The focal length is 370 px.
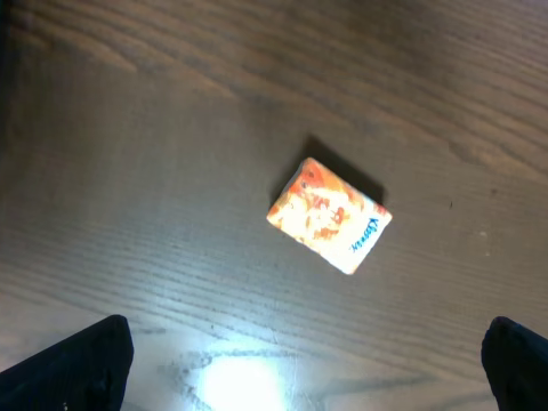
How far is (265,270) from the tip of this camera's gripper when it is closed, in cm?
19.4

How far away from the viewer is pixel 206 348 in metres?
0.292

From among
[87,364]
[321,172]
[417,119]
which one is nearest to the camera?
[87,364]

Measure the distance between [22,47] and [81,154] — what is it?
0.081 m

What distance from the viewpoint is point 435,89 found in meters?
0.279

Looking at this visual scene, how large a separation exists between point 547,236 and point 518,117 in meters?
0.104

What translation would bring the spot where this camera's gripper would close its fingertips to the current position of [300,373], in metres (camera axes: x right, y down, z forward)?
(0.015, 0.102, 0.201)

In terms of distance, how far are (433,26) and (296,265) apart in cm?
21.2

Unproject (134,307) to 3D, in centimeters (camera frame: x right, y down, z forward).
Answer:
(-10.4, 7.7, 28.7)

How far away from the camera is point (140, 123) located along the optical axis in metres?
0.276

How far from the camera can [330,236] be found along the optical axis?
0.256 m

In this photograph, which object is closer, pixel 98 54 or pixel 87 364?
pixel 87 364

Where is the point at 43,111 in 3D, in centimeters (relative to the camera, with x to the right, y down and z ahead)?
(-16.0, -6.6, 27.3)

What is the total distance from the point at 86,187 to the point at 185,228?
7.6cm

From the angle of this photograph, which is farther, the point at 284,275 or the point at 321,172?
the point at 284,275

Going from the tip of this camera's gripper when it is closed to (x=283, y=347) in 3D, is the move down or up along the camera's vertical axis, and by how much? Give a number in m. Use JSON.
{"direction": "down", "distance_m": 0.079}

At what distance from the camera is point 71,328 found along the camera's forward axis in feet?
0.942

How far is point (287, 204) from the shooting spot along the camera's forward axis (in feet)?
0.835

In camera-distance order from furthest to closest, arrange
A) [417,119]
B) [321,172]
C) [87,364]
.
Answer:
[417,119]
[321,172]
[87,364]

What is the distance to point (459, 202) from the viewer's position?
0.943ft

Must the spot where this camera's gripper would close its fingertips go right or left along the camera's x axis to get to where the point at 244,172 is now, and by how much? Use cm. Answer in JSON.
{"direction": "left", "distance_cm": 2.8}

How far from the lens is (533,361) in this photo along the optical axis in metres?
0.071

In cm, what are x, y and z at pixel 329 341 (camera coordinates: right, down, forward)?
(4.5, 11.0, 29.5)

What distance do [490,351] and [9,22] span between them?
33.5 centimetres

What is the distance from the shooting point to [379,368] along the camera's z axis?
0.298 m

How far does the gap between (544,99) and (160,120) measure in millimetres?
302
